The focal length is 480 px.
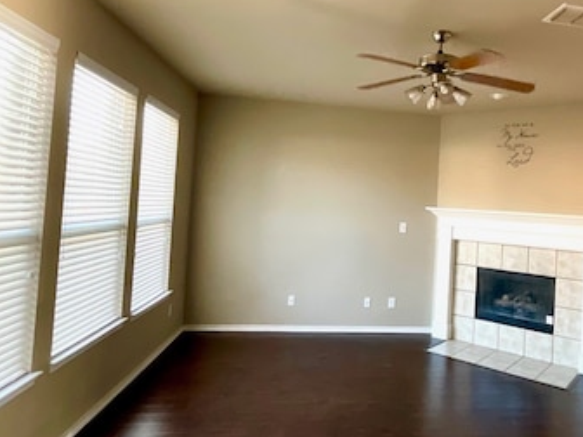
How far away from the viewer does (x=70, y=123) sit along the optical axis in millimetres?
3119

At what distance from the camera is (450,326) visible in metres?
5.52

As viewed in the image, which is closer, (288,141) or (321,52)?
(321,52)

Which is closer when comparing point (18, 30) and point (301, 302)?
point (18, 30)

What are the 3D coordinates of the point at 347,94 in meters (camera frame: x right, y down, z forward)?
(0.62, -1.32, 5.07)

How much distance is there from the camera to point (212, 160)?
5.87m

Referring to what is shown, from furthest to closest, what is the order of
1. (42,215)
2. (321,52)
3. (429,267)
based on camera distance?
(429,267), (321,52), (42,215)

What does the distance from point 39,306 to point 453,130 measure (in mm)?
4430

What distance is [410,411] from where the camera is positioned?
3.67m

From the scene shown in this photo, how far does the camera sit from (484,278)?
5.25 m

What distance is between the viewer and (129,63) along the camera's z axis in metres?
3.81

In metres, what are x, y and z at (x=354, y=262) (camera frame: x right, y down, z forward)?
(0.80, 0.53, 5.84)

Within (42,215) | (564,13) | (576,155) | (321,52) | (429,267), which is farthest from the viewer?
(429,267)

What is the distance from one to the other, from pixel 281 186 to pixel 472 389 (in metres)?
3.08

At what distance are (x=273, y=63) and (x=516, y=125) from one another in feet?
8.93

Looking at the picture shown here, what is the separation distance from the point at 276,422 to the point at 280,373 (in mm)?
971

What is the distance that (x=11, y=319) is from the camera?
276 centimetres

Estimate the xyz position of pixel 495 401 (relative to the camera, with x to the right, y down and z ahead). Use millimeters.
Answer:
(1673, 1501, 3796)

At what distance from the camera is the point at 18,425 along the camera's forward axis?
2846 mm

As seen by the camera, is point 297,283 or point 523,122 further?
point 297,283

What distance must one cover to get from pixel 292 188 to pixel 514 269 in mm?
2715

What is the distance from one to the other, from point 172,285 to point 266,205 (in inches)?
51.5

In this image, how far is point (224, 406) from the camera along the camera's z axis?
389 cm
